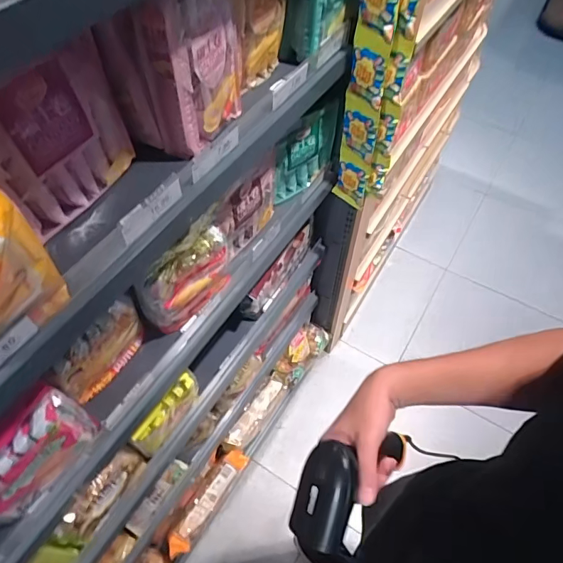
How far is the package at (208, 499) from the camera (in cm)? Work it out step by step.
Endpoints: (240, 450), (168, 558)
Physical size: about 37.3 cm
Apparent size = sqrt((240 - 168)^2 + (558 - 450)^2) = 130 px
Focal length: about 440 px
Distance = focal length * physical size / apparent size = 440 * 37.3 / 130 = 126.2 cm
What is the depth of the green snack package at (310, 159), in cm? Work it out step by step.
Endpoints: (337, 100), (276, 205)
Physical size: about 25.9 cm
Apparent size = sqrt((337 - 276)^2 + (205 - 100)^2) = 121 px
Distance = focal length * physical size / apparent size = 440 * 25.9 / 121 = 94.2 cm
